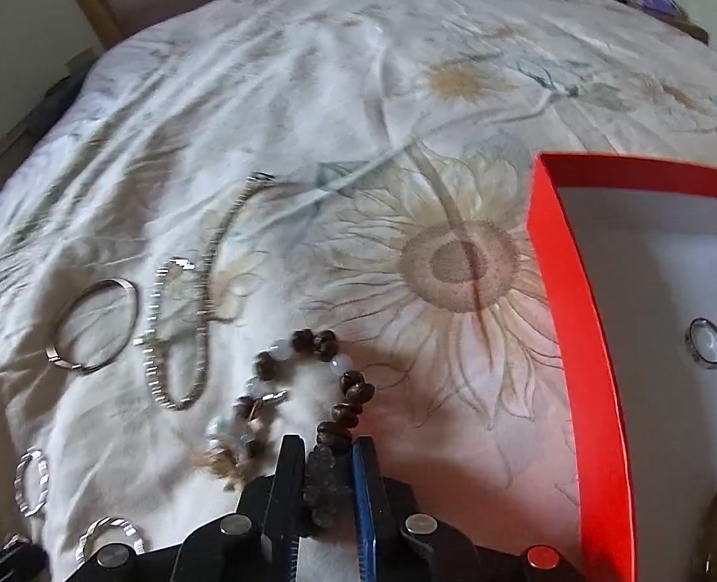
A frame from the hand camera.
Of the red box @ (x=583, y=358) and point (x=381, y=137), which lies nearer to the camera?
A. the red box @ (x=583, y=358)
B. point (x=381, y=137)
A.
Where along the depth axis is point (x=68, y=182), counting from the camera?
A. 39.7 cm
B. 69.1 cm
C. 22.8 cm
A.
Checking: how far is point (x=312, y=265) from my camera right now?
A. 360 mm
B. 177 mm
B.
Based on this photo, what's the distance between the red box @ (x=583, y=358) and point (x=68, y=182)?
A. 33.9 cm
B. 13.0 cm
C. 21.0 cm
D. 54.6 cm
D.
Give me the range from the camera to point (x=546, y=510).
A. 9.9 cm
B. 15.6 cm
A.
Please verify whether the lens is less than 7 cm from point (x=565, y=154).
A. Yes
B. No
B.
